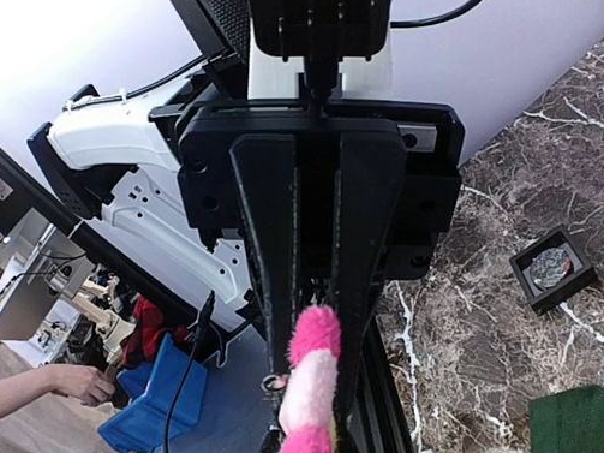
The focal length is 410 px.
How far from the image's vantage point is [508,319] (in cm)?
35.6

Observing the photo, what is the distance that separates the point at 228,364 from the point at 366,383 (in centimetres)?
34.5

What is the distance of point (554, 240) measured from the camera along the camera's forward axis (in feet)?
1.161

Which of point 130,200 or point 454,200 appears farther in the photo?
point 130,200

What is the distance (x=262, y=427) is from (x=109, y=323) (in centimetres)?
88.0

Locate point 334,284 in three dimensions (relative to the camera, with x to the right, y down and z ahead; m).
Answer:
(0.008, 0.014, 0.100)

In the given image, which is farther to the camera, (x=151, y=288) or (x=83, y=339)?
(x=83, y=339)

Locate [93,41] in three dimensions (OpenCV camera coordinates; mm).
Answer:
(-316, -280, 524)

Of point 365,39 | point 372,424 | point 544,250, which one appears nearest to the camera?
point 365,39

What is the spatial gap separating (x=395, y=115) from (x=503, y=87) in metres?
0.568

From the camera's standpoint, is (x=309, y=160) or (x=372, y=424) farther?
(x=372, y=424)

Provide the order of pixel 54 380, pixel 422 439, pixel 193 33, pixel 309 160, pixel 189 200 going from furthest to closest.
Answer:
pixel 54 380, pixel 422 439, pixel 193 33, pixel 189 200, pixel 309 160

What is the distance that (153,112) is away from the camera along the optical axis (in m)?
0.262

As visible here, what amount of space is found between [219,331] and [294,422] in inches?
29.24

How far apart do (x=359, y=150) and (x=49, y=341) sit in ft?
12.739

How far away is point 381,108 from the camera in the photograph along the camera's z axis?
13.6 centimetres

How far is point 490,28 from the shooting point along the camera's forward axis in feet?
1.802

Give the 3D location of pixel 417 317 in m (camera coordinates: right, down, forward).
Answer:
(0.134, 0.106, 0.456)

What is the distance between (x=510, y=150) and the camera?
520mm

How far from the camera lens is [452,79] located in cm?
58.2

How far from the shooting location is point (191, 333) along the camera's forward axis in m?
0.744

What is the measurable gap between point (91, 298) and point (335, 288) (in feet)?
4.176

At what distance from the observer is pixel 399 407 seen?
0.386 metres
